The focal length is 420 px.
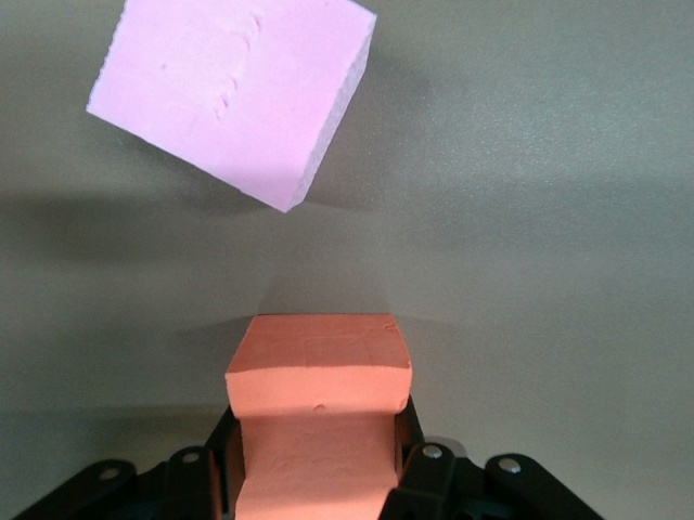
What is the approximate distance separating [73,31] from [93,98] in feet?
0.266

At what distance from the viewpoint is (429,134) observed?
0.580 ft

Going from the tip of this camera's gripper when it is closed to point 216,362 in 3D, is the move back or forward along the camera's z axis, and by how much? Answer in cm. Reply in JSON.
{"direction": "forward", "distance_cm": 3.0}

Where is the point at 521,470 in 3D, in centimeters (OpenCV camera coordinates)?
(4.2, 5.2, 10.3)

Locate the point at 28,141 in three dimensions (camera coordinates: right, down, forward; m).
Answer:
(-0.135, -0.051, 0.175)

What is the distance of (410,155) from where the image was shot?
0.585 feet

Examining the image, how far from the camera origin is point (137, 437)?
0.200 meters

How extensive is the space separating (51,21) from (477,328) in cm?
22.0

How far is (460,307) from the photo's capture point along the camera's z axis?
0.625 ft

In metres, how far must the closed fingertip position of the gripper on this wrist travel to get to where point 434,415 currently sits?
0.064

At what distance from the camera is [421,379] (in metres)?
0.197

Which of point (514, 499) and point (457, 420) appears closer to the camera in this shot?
point (514, 499)

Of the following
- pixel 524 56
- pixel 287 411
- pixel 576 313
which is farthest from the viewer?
pixel 576 313

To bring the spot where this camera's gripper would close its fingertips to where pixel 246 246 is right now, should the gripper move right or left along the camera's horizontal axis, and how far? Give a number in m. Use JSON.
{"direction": "left", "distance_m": 0.034}

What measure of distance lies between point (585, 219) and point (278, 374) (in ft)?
0.484

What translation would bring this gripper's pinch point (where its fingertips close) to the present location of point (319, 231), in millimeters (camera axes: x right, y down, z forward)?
(-2, -73, 20)

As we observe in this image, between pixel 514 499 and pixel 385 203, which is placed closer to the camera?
pixel 514 499

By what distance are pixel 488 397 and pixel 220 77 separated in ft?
0.575

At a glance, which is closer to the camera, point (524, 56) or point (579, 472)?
point (524, 56)

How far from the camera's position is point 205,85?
0.377 feet

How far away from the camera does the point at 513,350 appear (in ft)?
0.639

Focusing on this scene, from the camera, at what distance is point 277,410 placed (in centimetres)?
13.2

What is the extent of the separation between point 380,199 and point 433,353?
0.075m

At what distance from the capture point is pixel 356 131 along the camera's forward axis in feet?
0.578

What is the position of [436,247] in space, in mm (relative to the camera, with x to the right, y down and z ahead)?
(38, -6, 185)

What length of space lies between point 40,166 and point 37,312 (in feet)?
0.215

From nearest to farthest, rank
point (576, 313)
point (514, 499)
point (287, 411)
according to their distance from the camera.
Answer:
1. point (514, 499)
2. point (287, 411)
3. point (576, 313)
